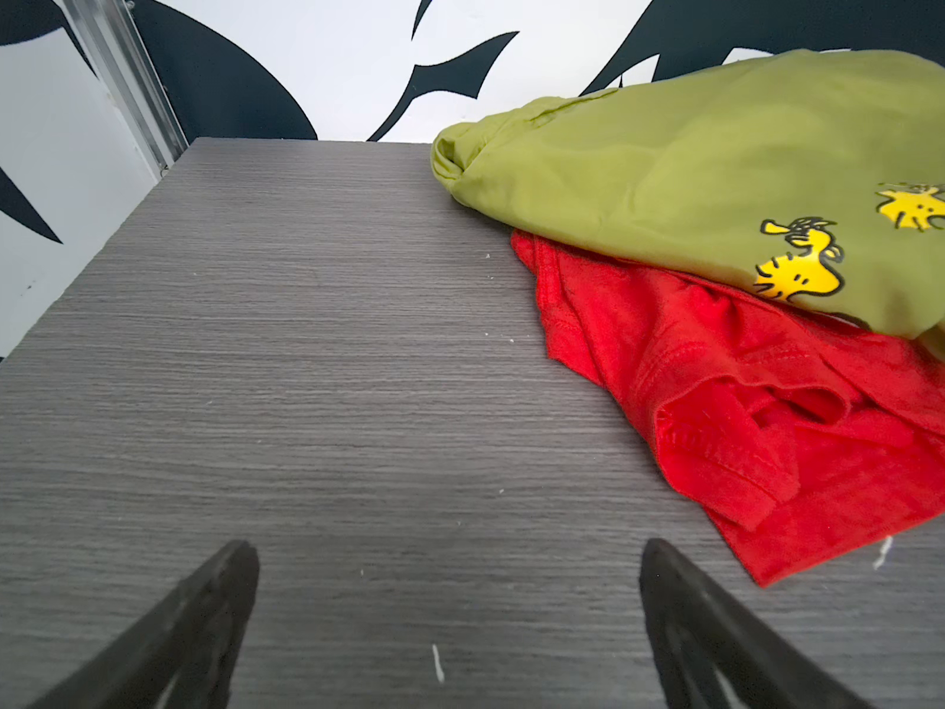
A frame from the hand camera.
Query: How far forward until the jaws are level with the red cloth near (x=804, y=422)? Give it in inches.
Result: 3.4 inches
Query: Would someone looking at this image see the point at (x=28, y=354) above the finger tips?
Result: Yes
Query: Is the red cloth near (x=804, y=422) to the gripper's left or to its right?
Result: Right
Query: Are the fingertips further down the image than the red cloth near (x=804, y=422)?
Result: Yes
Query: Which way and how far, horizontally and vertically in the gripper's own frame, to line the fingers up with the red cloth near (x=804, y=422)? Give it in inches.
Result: 6.8 inches right, 1.2 inches down
